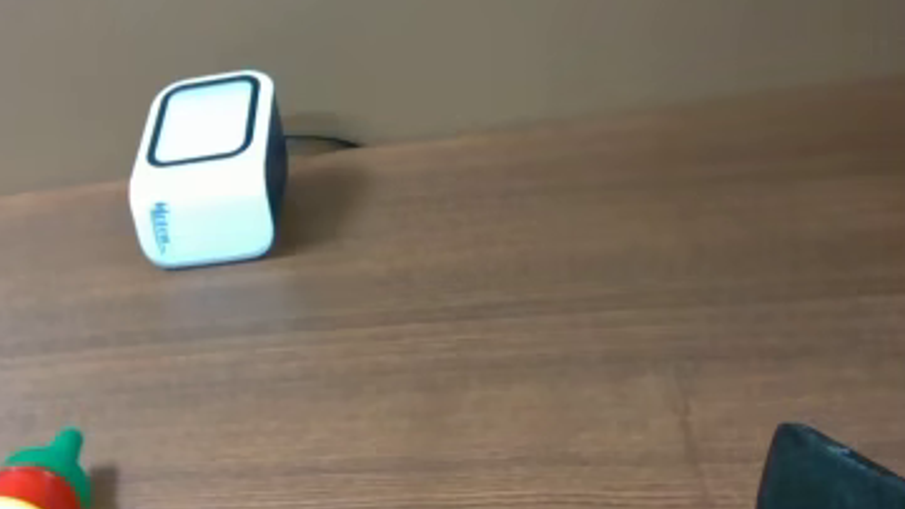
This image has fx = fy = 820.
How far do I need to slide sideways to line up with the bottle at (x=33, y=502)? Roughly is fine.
Maybe 13 cm to the left.

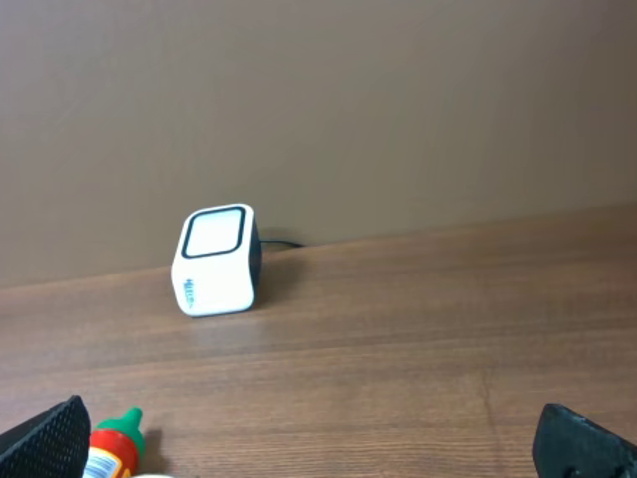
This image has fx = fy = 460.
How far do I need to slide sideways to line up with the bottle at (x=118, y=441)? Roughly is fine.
Maybe 13 cm to the left.

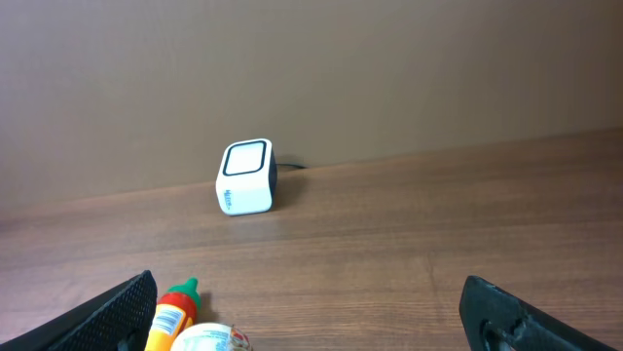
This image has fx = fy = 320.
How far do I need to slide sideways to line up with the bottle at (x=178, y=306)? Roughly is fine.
Maybe 13 cm to the left.

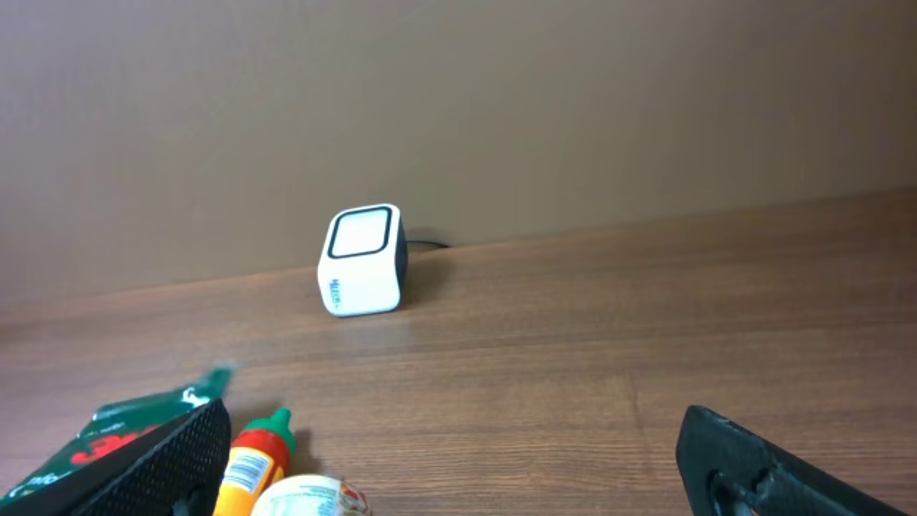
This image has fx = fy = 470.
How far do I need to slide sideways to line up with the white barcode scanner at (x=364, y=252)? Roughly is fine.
Maybe 10 cm to the left.

